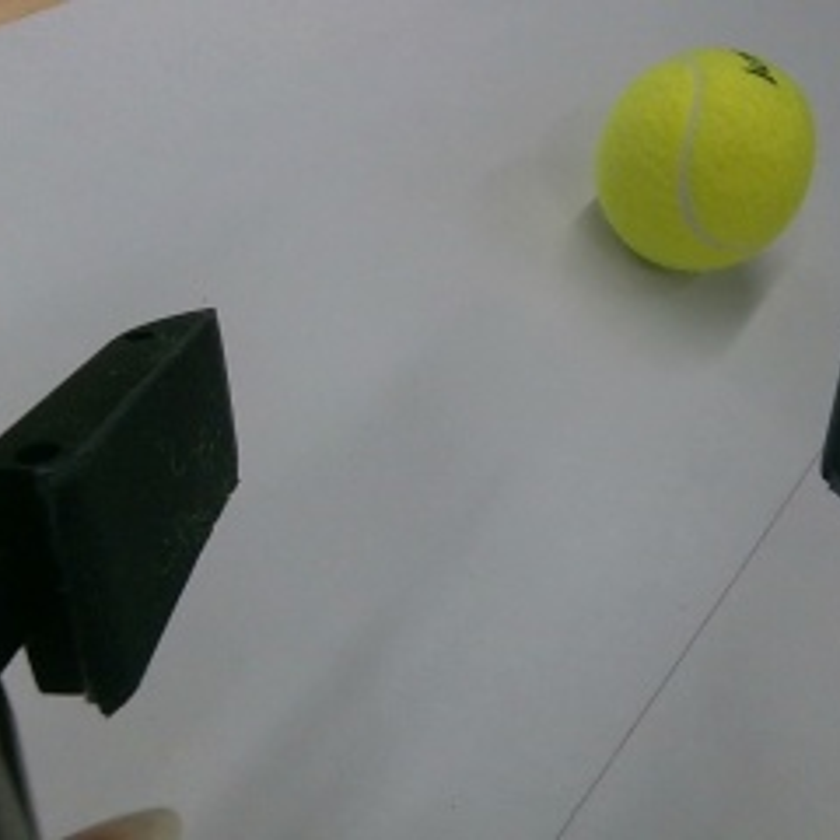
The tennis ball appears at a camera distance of 210 mm.
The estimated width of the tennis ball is 63 mm.
